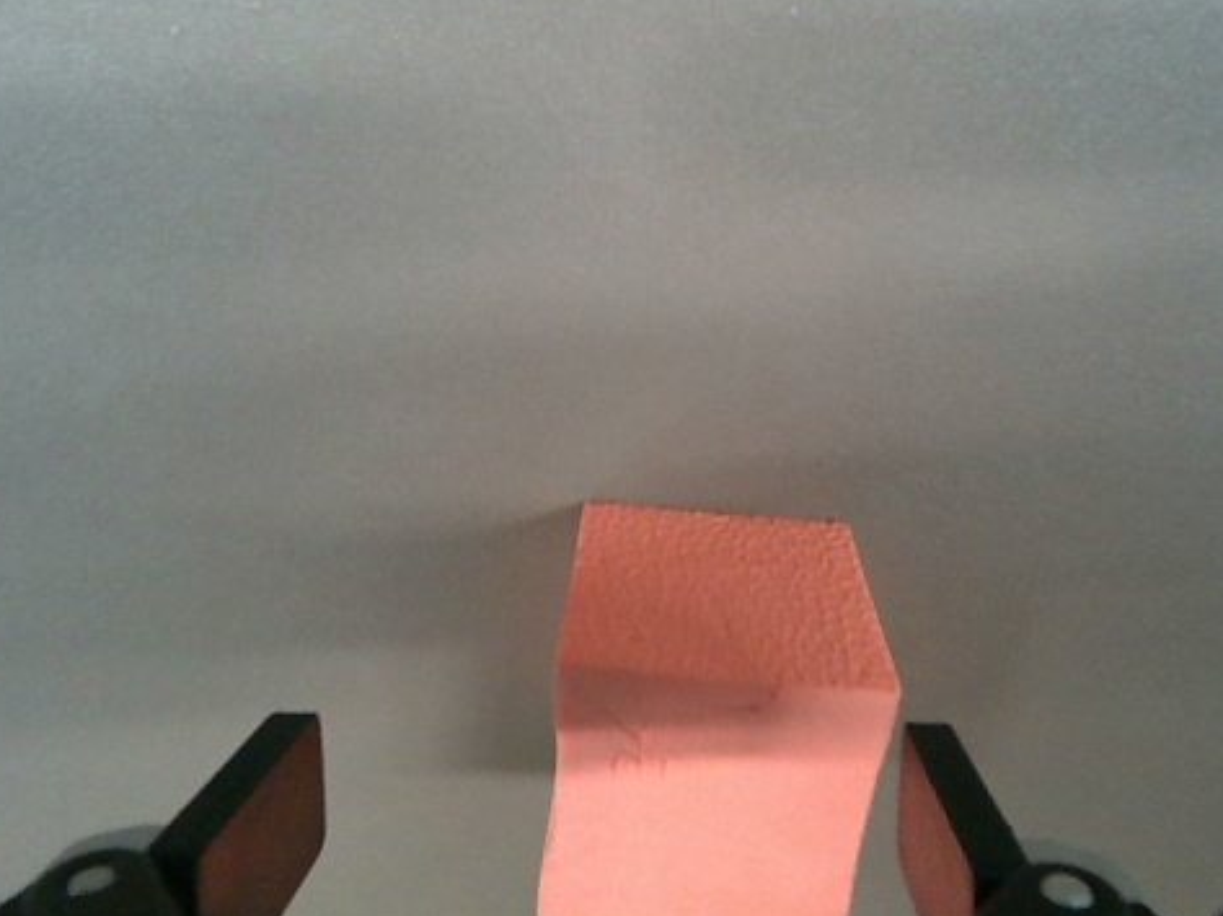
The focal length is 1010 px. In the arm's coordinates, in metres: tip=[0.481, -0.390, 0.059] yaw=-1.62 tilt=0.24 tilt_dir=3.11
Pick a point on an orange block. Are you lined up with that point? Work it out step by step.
Orange block: pixel (717, 725)
Spot straight below the gripper: (614, 757)
Offset right in the picture ≈ 0.018 m
Offset up in the picture ≈ 0.006 m
Picture right, in the arm's axes = (cos(yaw), sin(yaw)) = (cos(-1.62), sin(-1.62)) = (-0.049, -0.999)
Picture up, in the arm's axes = (-sin(yaw), cos(yaw)) = (0.999, -0.049)
Move = offset right * picture right + offset up * picture up = 0.018 * (-0.049, -0.999) + 0.006 * (0.999, -0.049) = (0.005, -0.018) m
Target = tip + move = (0.481, -0.390) + (0.005, -0.018) = (0.486, -0.408) m
Length of the move = sqrt(0.005^2 + (-0.018)^2) = 0.019 m
Lined up (within 0.02 m)? 0.019 < 0.02, so yes
